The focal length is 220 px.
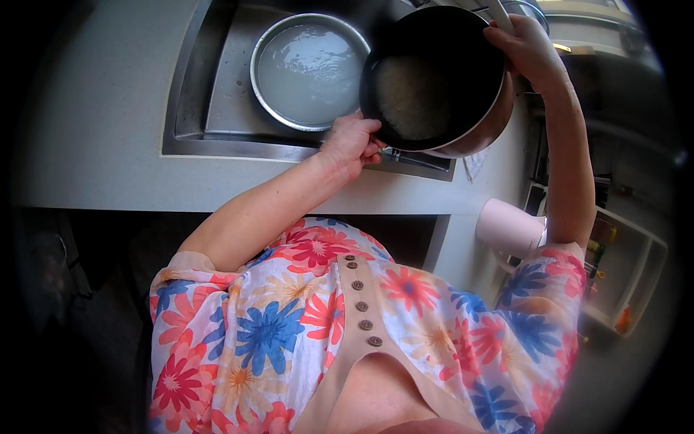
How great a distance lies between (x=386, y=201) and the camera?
1.413 ft

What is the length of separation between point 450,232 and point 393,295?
421mm

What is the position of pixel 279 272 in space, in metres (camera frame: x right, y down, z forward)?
(-0.071, 0.063, 0.209)

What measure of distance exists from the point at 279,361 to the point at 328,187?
0.19 m

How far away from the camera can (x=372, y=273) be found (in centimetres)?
23.2

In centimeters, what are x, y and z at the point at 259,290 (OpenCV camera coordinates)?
(-8.3, 7.3, 18.1)

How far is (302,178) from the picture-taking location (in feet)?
0.77

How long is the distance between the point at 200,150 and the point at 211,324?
0.838ft

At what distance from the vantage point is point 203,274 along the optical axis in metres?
0.17

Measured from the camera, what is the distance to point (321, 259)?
0.28 meters

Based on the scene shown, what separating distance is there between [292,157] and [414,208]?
0.28 metres

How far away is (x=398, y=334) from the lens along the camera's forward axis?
6.70 inches

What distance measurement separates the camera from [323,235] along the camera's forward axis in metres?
0.34

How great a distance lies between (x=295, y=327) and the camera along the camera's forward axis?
14.6 centimetres

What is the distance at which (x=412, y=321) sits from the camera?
0.18m

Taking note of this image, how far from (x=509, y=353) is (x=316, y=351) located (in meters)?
0.16

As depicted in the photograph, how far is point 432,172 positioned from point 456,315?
34.5 centimetres

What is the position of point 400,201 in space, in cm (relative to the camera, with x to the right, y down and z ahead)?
(10.0, -1.6, 44.7)
